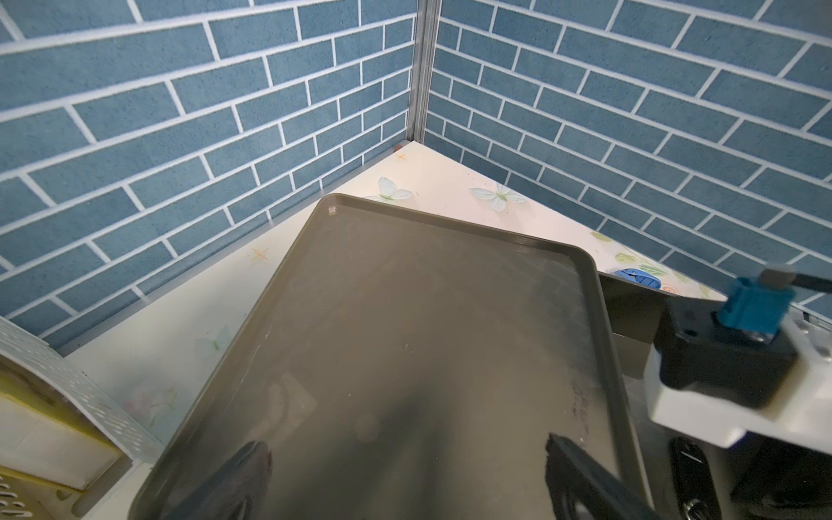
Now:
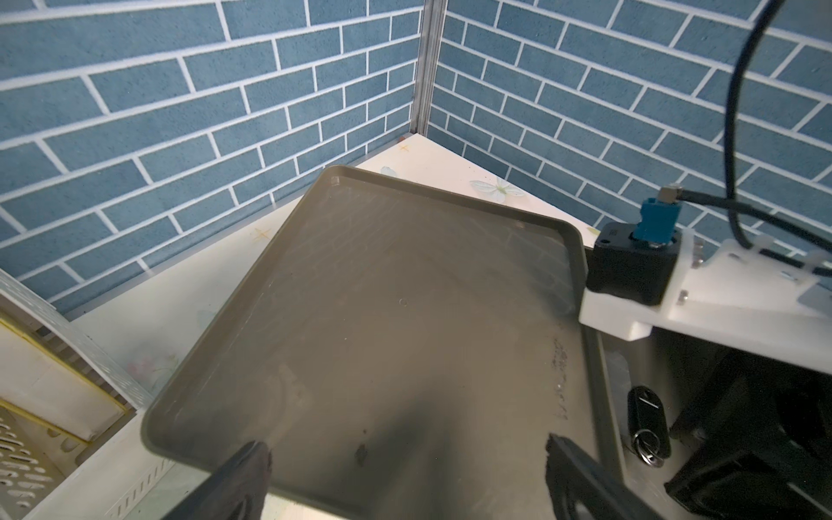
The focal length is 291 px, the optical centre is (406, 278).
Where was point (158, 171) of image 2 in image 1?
[150, 197]
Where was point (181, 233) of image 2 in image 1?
[176, 257]
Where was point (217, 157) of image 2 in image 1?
[210, 179]
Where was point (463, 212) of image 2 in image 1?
[469, 240]
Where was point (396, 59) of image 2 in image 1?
[390, 67]
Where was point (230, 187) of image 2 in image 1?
[225, 208]
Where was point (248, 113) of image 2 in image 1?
[241, 132]
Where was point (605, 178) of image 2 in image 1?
[607, 182]
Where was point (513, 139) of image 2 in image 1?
[512, 144]
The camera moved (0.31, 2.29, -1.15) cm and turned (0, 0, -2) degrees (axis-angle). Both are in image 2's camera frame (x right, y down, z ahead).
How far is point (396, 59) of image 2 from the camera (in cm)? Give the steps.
Match in image 1: (390, 67)
Lens distortion: small, but non-square pixels can throw off triangulation
Estimated depth ≈ 57.7 cm
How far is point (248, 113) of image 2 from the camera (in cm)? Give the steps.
Match in image 1: (241, 132)
Lens distortion: small, but non-square pixels can throw off triangulation
Estimated depth ≈ 41.7 cm
